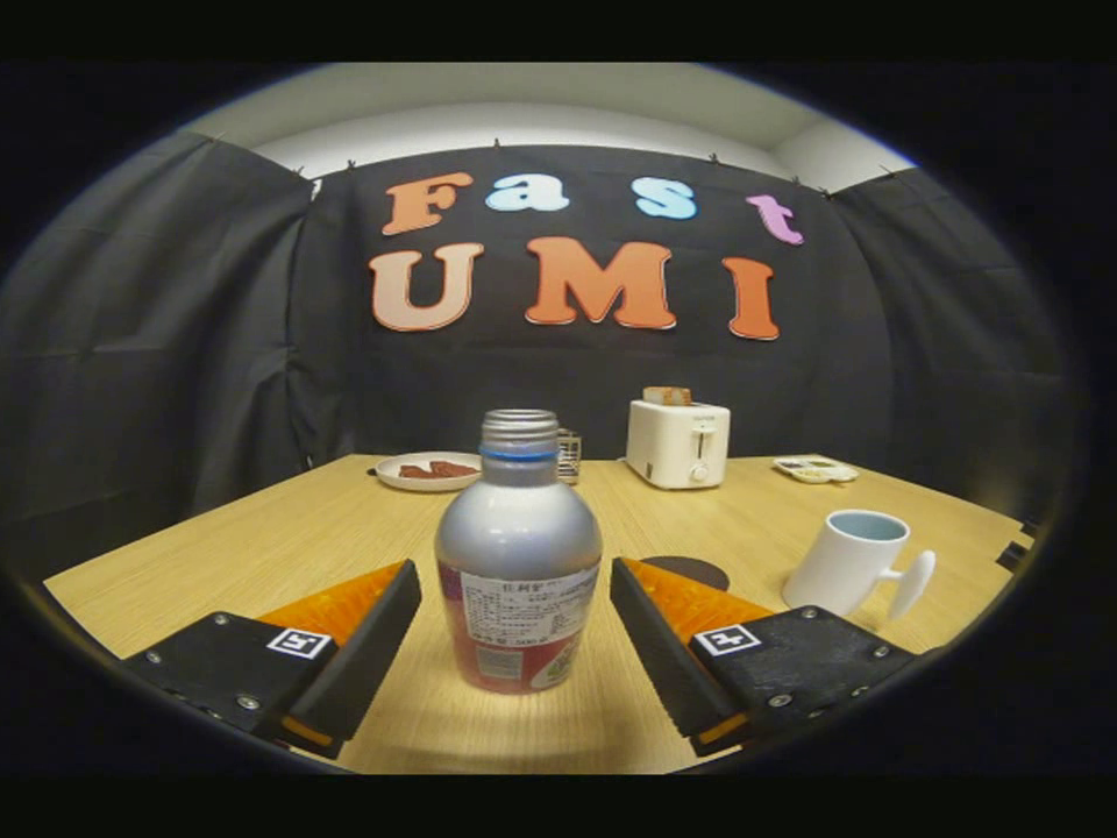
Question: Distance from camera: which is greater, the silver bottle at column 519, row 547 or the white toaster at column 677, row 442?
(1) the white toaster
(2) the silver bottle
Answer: (1) the white toaster

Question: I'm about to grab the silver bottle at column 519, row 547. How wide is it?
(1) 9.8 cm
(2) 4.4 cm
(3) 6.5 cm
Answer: (3) 6.5 cm

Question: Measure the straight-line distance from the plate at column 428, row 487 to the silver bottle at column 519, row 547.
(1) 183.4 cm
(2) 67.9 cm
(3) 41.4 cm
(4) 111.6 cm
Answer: (3) 41.4 cm

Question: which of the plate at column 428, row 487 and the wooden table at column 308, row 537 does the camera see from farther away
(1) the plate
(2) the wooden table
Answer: (1) the plate

